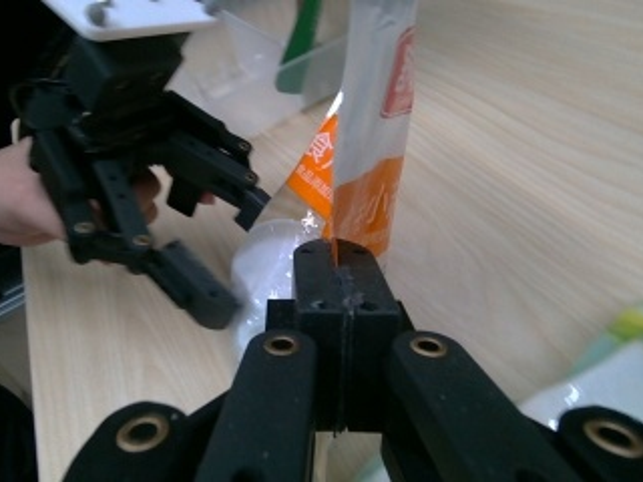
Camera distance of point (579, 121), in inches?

12.3

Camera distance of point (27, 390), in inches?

14.0

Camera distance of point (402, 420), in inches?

2.8

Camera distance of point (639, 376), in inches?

6.4

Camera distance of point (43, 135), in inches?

7.0

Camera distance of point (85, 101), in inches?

7.1

